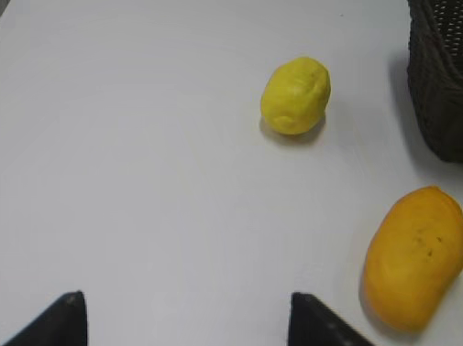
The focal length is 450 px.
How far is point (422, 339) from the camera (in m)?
0.355
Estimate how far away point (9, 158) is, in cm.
47.3
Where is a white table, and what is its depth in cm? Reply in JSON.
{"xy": [132, 182], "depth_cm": 45.2}
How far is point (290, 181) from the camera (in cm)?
44.8
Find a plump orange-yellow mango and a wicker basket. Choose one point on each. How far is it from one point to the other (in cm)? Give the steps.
Plump orange-yellow mango: at (415, 256), depth ≈ 33.4 cm
Wicker basket: at (442, 76), depth ≈ 38.3 cm
Offset across the image ≈ 15.5 cm
Depth offset = 38.3 - 33.4 = 4.9 cm
Distance = √(offset across the image² + depth offset²) = √(15.5² + 4.9²) = 16.3 cm
